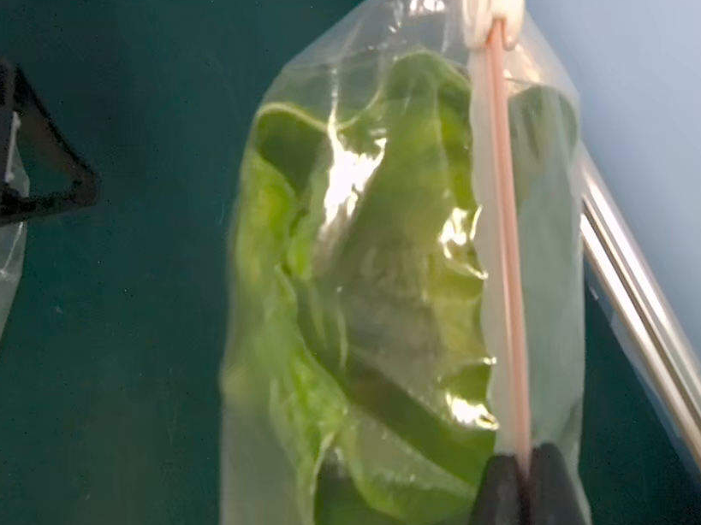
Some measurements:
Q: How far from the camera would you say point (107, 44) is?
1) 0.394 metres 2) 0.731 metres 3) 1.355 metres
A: 1)
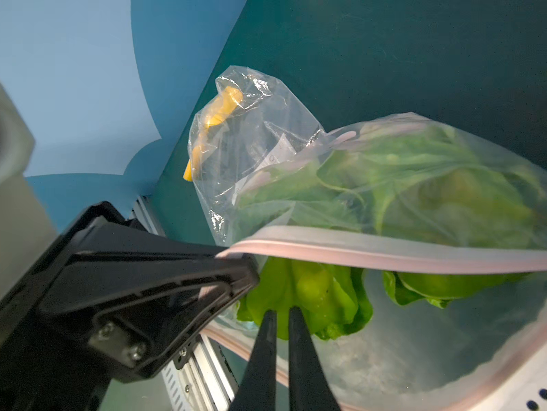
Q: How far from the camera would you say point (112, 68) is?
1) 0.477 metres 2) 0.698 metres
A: 1)
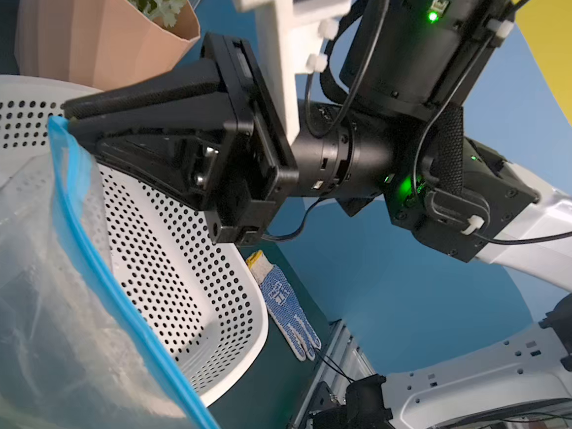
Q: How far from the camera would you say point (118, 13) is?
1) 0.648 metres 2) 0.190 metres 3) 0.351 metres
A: 3)
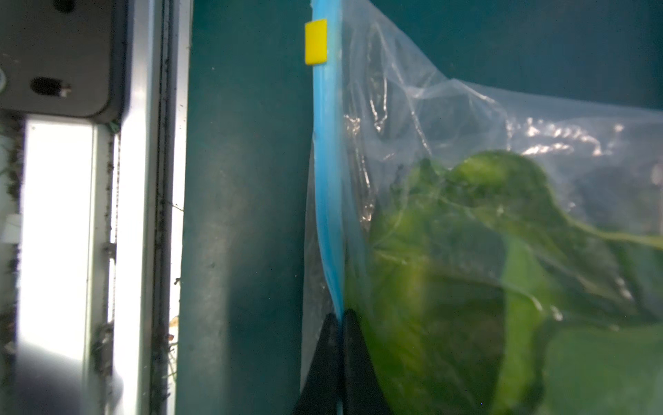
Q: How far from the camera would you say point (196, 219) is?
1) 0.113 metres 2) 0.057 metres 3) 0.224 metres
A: 1)
